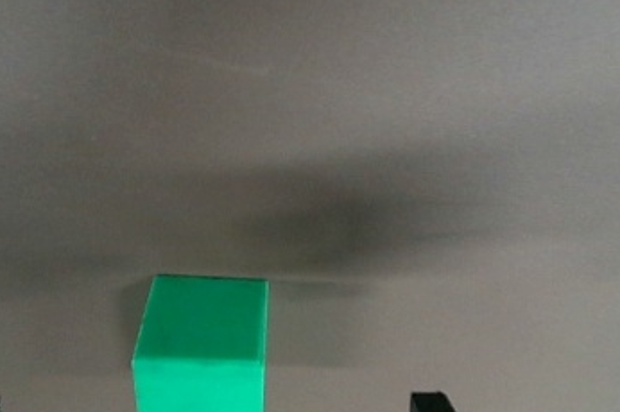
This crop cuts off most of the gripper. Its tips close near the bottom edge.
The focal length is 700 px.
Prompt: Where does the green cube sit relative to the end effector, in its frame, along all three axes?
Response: Left 0.1 inches, up 0.1 inches, forward 0.9 inches

